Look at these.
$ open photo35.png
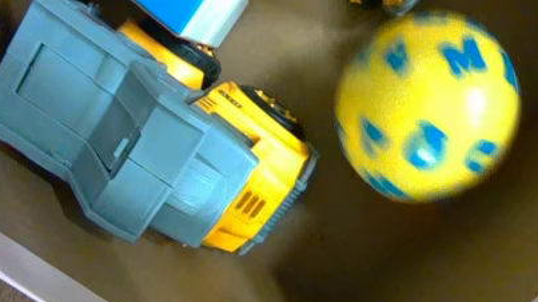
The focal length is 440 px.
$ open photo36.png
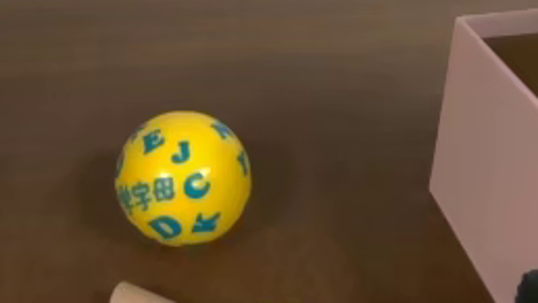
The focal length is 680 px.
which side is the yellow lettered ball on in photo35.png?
right
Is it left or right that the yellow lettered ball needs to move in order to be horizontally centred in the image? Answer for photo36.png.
right
